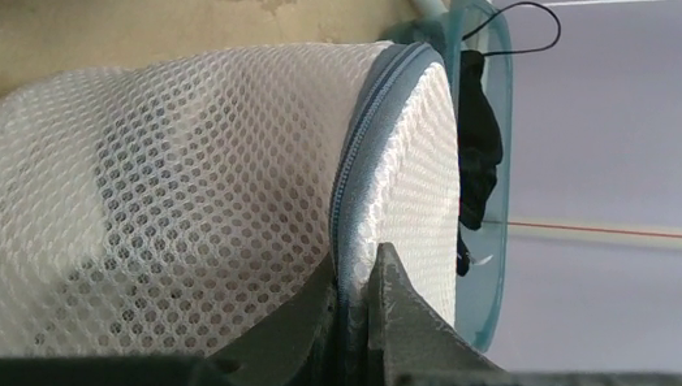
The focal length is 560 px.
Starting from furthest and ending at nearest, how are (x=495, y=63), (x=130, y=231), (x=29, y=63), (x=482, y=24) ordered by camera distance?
(x=495, y=63), (x=482, y=24), (x=29, y=63), (x=130, y=231)

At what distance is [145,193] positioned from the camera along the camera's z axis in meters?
0.14

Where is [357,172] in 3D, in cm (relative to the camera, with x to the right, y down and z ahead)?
(0.4, -0.5, 12.3)

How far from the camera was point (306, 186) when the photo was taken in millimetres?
134

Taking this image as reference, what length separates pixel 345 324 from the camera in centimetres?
11.1

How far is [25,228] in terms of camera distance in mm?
151

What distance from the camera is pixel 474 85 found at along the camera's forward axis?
0.57 metres

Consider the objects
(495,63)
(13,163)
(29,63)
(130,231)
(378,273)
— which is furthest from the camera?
(495,63)

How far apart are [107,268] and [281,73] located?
65mm

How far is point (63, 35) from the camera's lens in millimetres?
230

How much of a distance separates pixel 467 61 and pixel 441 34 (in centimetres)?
11.3

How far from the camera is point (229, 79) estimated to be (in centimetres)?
15.6

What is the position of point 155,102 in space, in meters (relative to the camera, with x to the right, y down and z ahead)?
(-0.051, -0.025, 0.158)

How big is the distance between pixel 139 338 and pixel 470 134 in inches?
18.84

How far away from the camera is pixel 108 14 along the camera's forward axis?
0.811 ft

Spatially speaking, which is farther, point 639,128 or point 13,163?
point 639,128

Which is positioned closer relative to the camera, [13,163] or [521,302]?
[13,163]

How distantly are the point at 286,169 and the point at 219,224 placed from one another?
2.1 centimetres

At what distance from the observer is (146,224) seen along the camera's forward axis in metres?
0.14

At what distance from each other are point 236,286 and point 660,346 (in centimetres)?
71.6

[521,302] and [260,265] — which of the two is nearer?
[260,265]

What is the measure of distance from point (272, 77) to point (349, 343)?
77mm

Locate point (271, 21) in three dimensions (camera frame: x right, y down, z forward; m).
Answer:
(-0.043, -0.109, 0.352)
